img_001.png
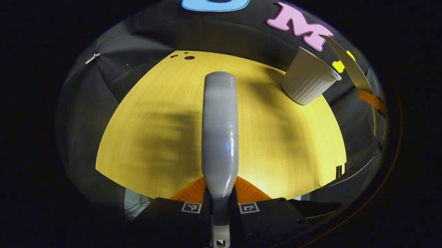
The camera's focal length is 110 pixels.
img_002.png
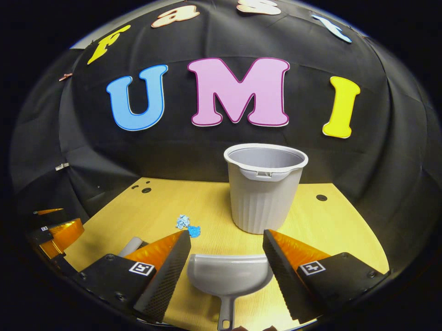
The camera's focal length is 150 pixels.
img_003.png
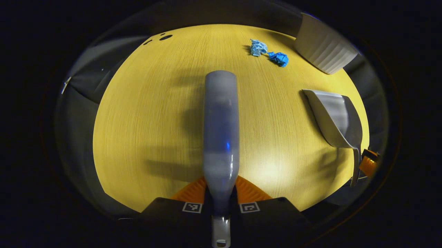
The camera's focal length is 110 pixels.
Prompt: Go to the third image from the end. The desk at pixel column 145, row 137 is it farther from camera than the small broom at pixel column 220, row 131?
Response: yes

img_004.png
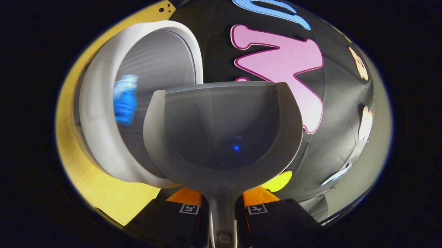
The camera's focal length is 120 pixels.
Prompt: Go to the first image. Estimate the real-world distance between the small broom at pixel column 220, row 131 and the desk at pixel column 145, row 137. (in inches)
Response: Somewhere around 8.3 inches.

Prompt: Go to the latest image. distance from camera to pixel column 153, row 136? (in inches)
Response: Roughly 4.8 inches from the viewpoint.

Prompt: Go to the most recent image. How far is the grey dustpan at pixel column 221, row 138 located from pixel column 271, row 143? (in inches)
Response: I get 2.5 inches.

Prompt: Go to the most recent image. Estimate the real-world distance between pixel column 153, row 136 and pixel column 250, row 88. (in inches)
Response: Somewhere around 5.6 inches.

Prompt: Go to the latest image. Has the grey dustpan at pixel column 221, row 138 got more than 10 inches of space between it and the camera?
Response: no

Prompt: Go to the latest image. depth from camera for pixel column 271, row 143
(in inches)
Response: 5.1 inches from the camera.

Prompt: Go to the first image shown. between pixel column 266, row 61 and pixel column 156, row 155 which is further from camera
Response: It would be pixel column 266, row 61.

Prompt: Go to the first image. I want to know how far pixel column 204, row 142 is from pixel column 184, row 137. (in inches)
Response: Straight line: 5.6 inches.

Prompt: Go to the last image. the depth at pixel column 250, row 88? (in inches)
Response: 5.5 inches.

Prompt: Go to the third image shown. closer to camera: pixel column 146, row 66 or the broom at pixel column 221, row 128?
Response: The broom at pixel column 221, row 128 sits closer.

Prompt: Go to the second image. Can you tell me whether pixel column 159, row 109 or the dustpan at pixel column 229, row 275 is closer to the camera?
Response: The dustpan at pixel column 229, row 275, it seems.

